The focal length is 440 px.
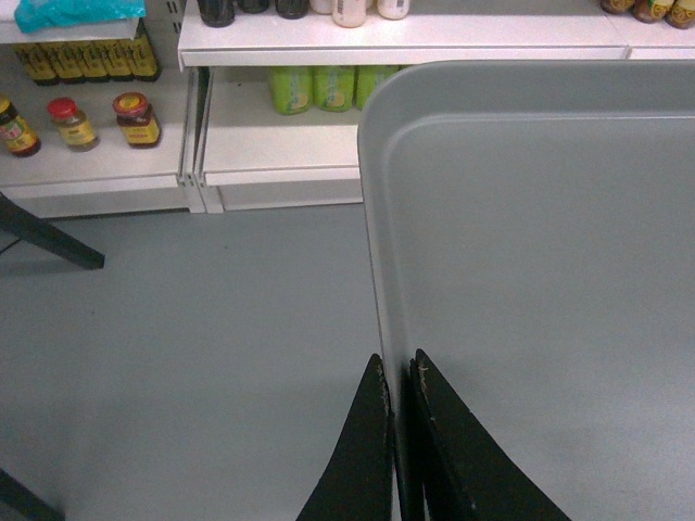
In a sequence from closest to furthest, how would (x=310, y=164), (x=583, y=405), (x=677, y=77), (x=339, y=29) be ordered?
(x=583, y=405), (x=677, y=77), (x=339, y=29), (x=310, y=164)

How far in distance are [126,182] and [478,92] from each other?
101.2 cm

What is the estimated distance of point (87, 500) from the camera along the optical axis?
0.788 m

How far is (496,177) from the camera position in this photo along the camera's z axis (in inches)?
5.47

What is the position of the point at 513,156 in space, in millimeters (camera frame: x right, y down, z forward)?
(53, -36, 144)

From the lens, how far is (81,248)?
96.1 cm

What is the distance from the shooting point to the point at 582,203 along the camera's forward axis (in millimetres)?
134

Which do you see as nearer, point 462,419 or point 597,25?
point 462,419

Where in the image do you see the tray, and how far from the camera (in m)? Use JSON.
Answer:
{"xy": [544, 271], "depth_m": 0.120}

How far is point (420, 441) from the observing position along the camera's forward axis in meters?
0.083

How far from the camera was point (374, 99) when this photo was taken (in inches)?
5.46

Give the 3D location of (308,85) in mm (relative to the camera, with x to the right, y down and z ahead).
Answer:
(-108, -442, 1060)

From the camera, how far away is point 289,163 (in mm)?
1026

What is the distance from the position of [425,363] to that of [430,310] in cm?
2.9

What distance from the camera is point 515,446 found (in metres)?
0.095

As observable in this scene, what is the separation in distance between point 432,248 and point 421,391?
51mm

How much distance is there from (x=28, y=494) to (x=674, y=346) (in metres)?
0.892

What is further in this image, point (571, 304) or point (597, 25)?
point (597, 25)
